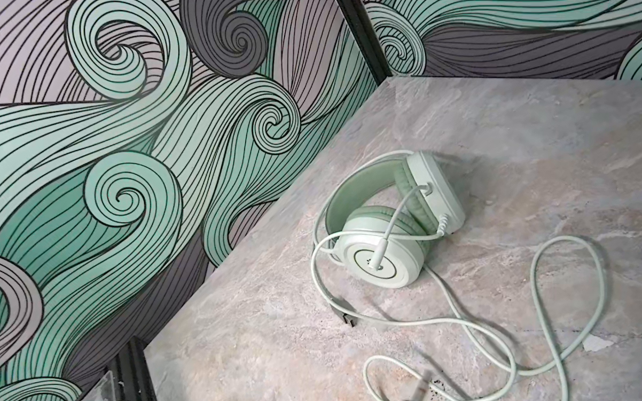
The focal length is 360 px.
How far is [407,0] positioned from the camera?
669 mm

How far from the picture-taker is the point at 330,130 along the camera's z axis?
2.715 ft

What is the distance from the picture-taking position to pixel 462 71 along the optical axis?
67.3 centimetres

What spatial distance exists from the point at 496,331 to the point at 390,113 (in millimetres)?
457

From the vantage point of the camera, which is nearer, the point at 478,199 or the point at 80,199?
the point at 478,199

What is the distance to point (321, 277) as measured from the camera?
1.703ft

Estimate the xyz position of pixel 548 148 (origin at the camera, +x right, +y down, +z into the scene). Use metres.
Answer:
(0.281, -0.058, 0.447)

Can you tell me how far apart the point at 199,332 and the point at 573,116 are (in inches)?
24.48

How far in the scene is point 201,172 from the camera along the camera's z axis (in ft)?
2.300

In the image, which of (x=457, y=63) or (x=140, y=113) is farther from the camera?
(x=457, y=63)

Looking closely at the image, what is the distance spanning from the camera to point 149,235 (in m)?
0.677

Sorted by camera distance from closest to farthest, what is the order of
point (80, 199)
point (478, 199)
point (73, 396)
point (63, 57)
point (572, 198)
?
point (572, 198) → point (478, 199) → point (63, 57) → point (80, 199) → point (73, 396)

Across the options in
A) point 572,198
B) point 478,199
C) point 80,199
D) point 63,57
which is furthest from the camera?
point 80,199

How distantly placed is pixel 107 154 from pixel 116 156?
0.043ft

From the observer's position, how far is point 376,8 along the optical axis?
0.739m

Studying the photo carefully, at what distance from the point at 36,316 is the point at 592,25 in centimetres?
92.4

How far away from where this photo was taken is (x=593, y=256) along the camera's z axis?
1.094 ft

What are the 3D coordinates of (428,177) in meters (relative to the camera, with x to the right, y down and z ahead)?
(0.116, -0.021, 0.389)

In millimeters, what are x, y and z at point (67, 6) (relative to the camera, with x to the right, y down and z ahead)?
(-358, -253, 553)

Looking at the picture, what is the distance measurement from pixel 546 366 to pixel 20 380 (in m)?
0.809

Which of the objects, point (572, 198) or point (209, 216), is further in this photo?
point (209, 216)

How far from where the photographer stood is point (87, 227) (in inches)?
24.56

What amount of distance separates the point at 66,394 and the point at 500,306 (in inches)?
30.41
